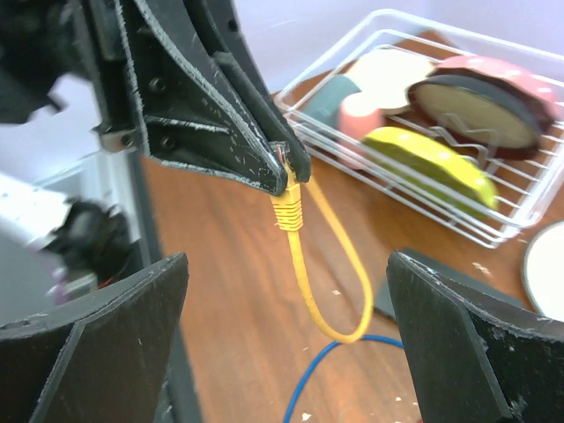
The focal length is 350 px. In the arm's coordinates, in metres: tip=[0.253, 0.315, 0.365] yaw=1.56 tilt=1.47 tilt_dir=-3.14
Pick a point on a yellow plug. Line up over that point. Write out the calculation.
Yellow plug: pixel (288, 209)
Spot straight below the gripper: (333, 382)
Gap right in the image ≈ 0.001 m
Gap up in the image ≈ 0.027 m
Image right, in the arm's axes = (cos(yaw), sin(yaw)) = (cos(1.56), sin(1.56)) = (0.011, 1.000)
Image up, in the arm's axes = (-sin(yaw), cos(yaw)) = (-1.000, 0.011)
Move = gap right × image right + gap up × image up = 0.001 × (0.011, 1.000) + 0.027 × (-1.000, 0.011) = (-0.027, 0.001) m
Goal = tip + move = (0.253, 0.315) + (-0.027, 0.001) = (0.226, 0.316) m
Length of the move = √((-0.027)² + 0.001²) = 0.027 m
Already lined up (within 0.02 m)? 0.027 ≥ 0.02, so no
